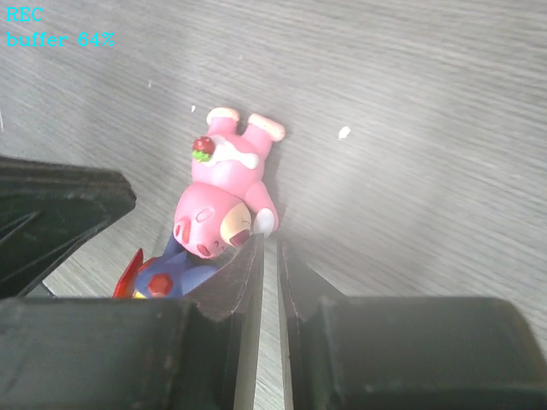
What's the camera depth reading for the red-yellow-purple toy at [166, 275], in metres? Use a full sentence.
Judging by eye, the red-yellow-purple toy at [166, 275] is 0.150 m from the camera.
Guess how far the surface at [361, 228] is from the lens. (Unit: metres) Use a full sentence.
The z-distance from the camera to the surface at [361, 228] is 0.135 m.
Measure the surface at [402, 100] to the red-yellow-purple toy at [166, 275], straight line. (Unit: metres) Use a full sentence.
As the crow flies, the surface at [402, 100] to the red-yellow-purple toy at [166, 275] is 0.122 m.
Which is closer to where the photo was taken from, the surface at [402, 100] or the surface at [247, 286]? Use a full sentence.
Of the surface at [402, 100] and the surface at [247, 286], the one in front from the camera's view is the surface at [247, 286].
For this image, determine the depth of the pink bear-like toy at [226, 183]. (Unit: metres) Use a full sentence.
Along the camera's viewing axis, the pink bear-like toy at [226, 183] is 0.135 m out.
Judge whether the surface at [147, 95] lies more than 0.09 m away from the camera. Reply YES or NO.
YES
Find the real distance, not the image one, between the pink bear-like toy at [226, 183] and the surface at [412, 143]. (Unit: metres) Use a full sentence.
The surface at [412, 143] lies at a distance from the pink bear-like toy at [226, 183] of about 0.072 m.
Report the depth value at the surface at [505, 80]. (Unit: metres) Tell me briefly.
The depth at the surface at [505, 80] is 0.107 m.
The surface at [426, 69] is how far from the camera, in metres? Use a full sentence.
In camera coordinates, the surface at [426, 69] has a depth of 0.118 m.
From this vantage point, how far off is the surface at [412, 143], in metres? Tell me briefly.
The surface at [412, 143] sits 0.123 m from the camera.
